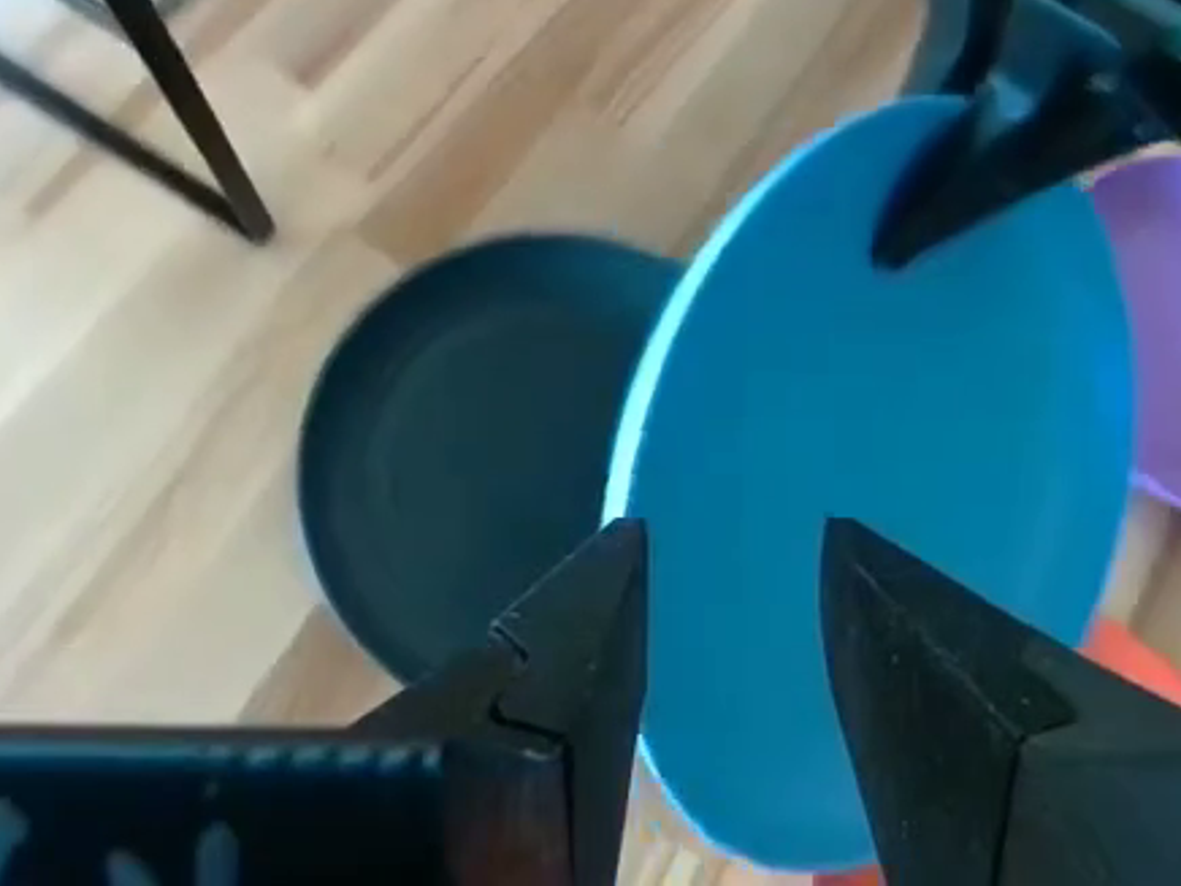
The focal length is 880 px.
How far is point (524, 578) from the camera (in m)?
0.343
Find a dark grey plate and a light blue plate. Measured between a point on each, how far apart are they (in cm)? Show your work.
Dark grey plate: at (478, 369), depth: about 36.1 cm
Light blue plate: at (892, 399), depth: about 25.0 cm
Gap across the image: about 14.2 cm
Depth gap = 36.1 - 25.0 = 11.1 cm
Distance = sqrt(gap across the image^2 + depth gap^2) = sqrt(14.2^2 + 11.1^2) = 18.0 cm
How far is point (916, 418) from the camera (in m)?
0.256
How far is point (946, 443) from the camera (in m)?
0.262
